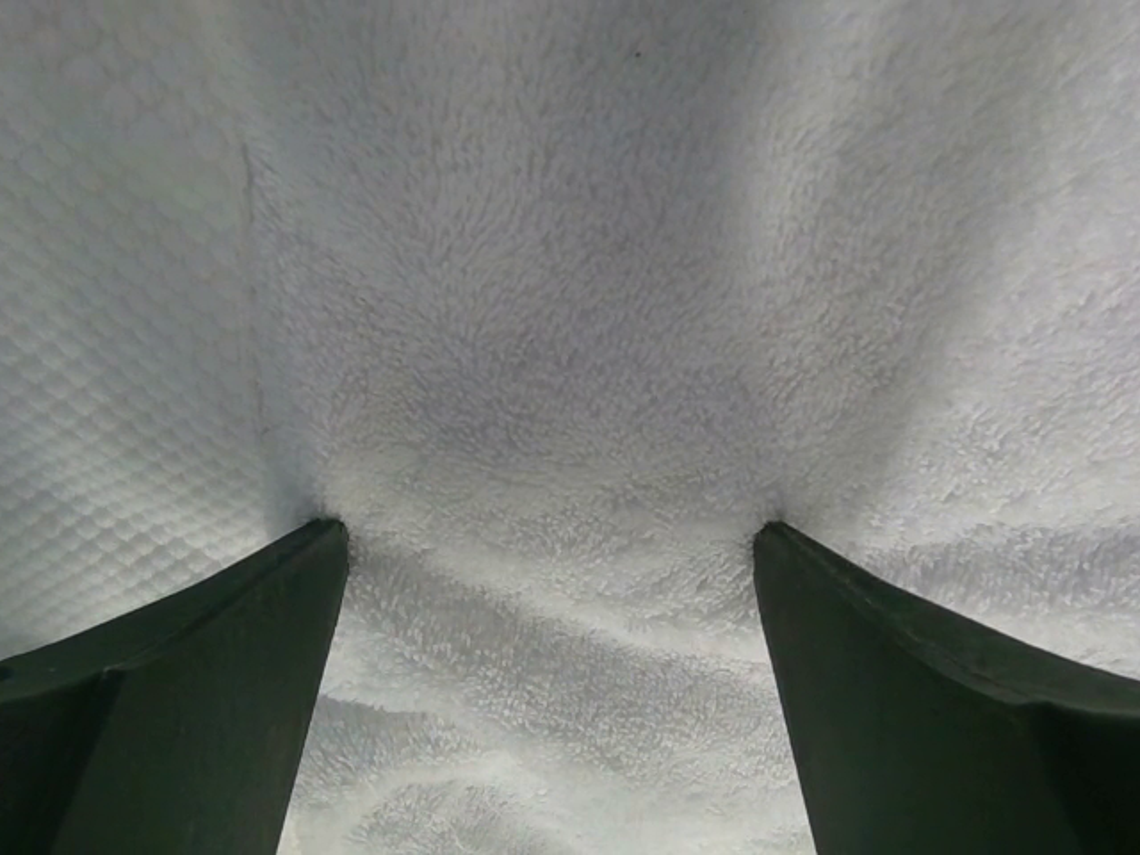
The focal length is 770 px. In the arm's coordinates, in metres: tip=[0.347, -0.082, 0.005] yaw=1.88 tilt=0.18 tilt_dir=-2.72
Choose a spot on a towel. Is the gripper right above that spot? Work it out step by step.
Towel: pixel (556, 285)
Where the gripper would land: (550, 519)
Gap right in the image ≈ 0.002 m
Gap up in the image ≈ 0.052 m
Image right, in the arm's axes = (cos(yaw), sin(yaw)) = (cos(1.88), sin(1.88)) = (-0.304, 0.953)
Image up, in the arm's axes = (-sin(yaw), cos(yaw)) = (-0.953, -0.304)
Move = gap right × image right + gap up × image up = 0.002 × (-0.304, 0.953) + 0.052 × (-0.953, -0.304) = (-0.050, -0.014) m
New position = tip + move = (0.347, -0.082) + (-0.050, -0.014) = (0.297, -0.096) m
Length of the move = √((-0.050)² + (-0.014)²) = 0.052 m
Lined up (within 0.02 m)? 0.052 ≥ 0.02, so no
